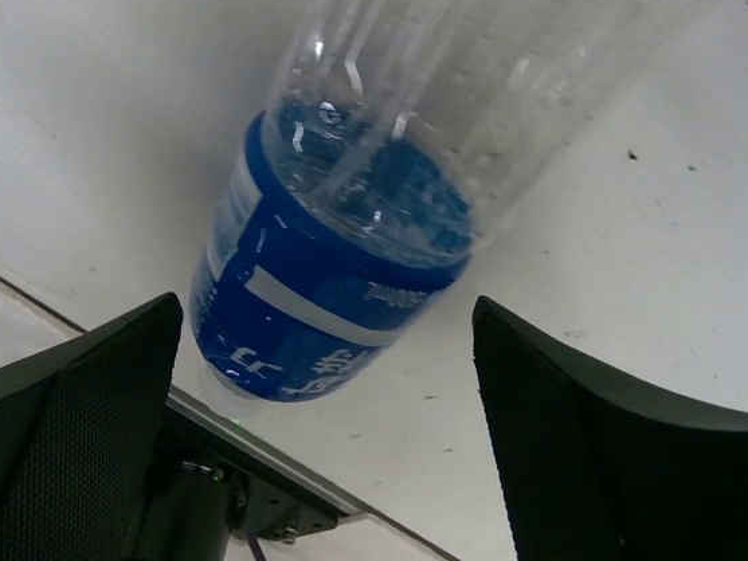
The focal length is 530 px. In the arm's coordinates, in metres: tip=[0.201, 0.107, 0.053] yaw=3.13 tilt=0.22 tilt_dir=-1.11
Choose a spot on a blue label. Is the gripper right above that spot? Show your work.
Blue label: pixel (297, 306)
Spot straight below the gripper: (324, 305)
Error right in the picture ≈ -0.003 m
Error up in the picture ≈ 0.017 m
Picture right, in the arm's axes = (cos(yaw), sin(yaw)) = (cos(3.13), sin(3.13)) = (-1.000, 0.012)
Picture up, in the arm's axes = (-sin(yaw), cos(yaw)) = (-0.012, -1.000)
Move = error right × picture right + error up × picture up = -0.003 × (-1.000, 0.012) + 0.017 × (-0.012, -1.000) = (0.003, -0.017) m
Target = tip + move = (0.201, 0.107) + (0.003, -0.017) = (0.204, 0.090) m
Distance to move = √(0.003² + (-0.017)²) = 0.017 m
Lined up (within 0.02 m)? 0.017 < 0.02, so yes
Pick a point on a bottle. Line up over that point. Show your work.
Bottle: pixel (458, 47)
Spot straight below the gripper: (324, 305)
Error right in the picture ≈ 0.031 m
Error up in the picture ≈ 0.059 m
Picture right, in the arm's axes = (cos(yaw), sin(yaw)) = (cos(3.13), sin(3.13)) = (-1.000, 0.012)
Picture up, in the arm's axes = (-sin(yaw), cos(yaw)) = (-0.012, -1.000)
Move = error right × picture right + error up × picture up = 0.031 × (-1.000, 0.012) + 0.059 × (-0.012, -1.000) = (-0.032, -0.059) m
Target = tip + move = (0.201, 0.107) + (-0.032, -0.059) = (0.169, 0.048) m
Distance to move = √((-0.032)² + (-0.059)²) = 0.067 m
Already lined up (within 0.02 m)? 0.067 ≥ 0.02, so no
